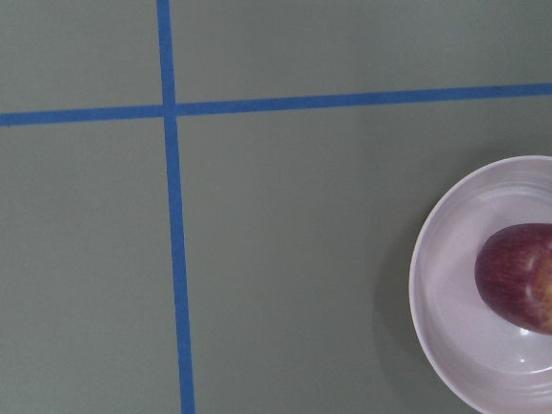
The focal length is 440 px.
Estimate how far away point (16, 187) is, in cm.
33.8
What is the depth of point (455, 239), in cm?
34.4
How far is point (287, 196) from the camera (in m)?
0.35
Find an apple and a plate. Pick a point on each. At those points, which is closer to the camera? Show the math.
Apple: at (516, 267), depth: about 29.7 cm
Plate: at (498, 365), depth: about 34.0 cm
Comparison: 29.7 < 34.0
Closer to the camera: apple
